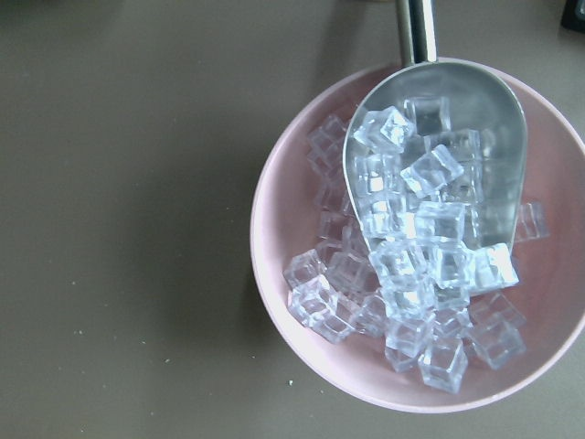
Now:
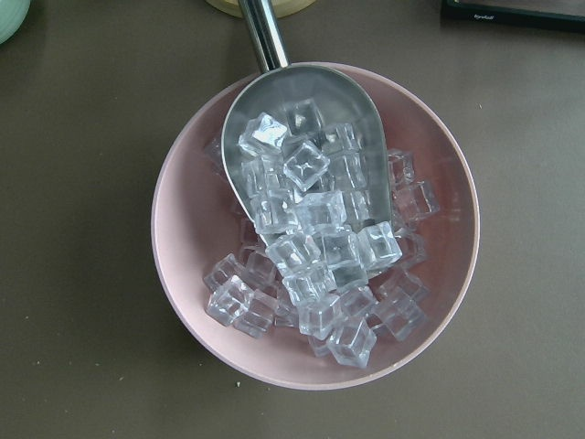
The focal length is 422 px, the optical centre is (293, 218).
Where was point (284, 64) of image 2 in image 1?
[433, 58]
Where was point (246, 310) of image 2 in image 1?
[332, 314]
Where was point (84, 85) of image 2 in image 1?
[164, 41]
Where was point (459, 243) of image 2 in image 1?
[572, 276]
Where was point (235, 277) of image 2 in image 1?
[322, 277]
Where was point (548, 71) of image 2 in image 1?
out of view
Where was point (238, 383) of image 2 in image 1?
[290, 382]
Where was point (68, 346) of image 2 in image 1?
[114, 318]
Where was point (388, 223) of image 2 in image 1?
[506, 246]
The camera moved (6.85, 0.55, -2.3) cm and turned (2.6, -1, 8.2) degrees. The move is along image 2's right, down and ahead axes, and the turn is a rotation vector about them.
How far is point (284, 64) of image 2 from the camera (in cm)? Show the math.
In image 1: (433, 58)
Lens distortion: small
Without the rotation = (433, 58) rotated by (-2.6, 1, -8.2) degrees = (416, 60)
Parallax in x = 416 - 284 = 132 px
Pixels from centre = 416 - 293 = 123 px
Depth = (focal length · move right - pixels from centre · move ahead) / parallax = (422 · 6.85 - 123 · (-2.3)) / 132 = (2890.7 - (-282.9)) / 132 = 3173.6 / 132 = 24.0 cm
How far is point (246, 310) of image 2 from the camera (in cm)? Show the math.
In image 1: (332, 314)
Lens distortion: small
Without the rotation = (332, 314) rotated by (-2.6, 1, -8.2) degrees = (355, 327)
Parallax in x = 355 - 246 = 109 px
Pixels from centre = 355 - 293 = 62 px
Depth = (focal length · move right - pixels from centre · move ahead) / parallax = (422 · 6.85 - 62 · (-2.3)) / 109 = (2890.7 - (-142.6)) / 109 = 3033.3 / 109 = 27.8 cm
